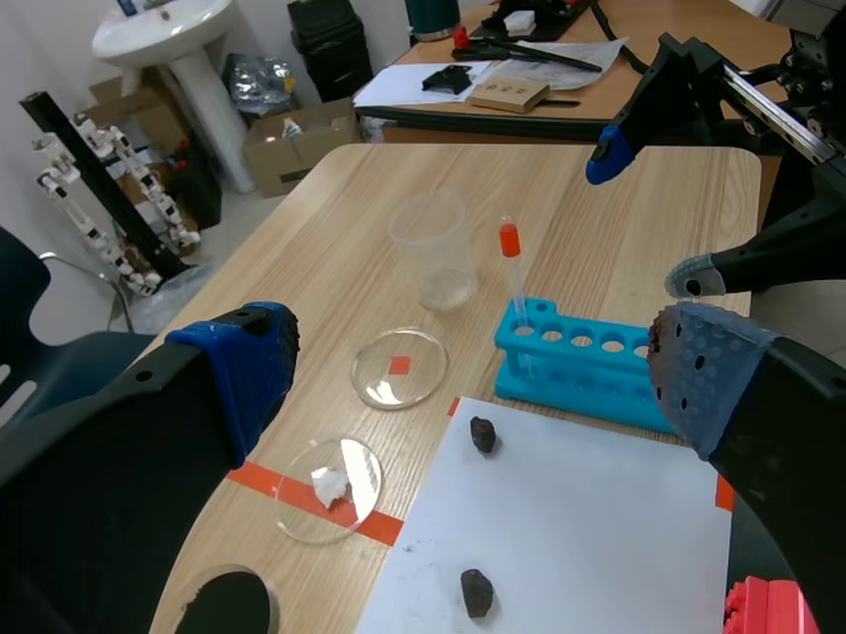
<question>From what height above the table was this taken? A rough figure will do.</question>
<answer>369 mm</answer>
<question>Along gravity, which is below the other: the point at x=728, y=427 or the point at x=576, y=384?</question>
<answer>The point at x=576, y=384</answer>
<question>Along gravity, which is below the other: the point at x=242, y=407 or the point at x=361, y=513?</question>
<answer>The point at x=361, y=513</answer>
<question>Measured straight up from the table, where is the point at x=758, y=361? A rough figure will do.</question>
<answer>295 mm</answer>
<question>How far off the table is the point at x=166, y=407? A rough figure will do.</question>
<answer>314 mm</answer>
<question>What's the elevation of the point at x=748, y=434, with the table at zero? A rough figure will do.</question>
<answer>284 mm</answer>
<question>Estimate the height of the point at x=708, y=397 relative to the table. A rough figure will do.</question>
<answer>282 mm</answer>
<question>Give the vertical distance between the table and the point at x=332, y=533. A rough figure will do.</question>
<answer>0 mm</answer>
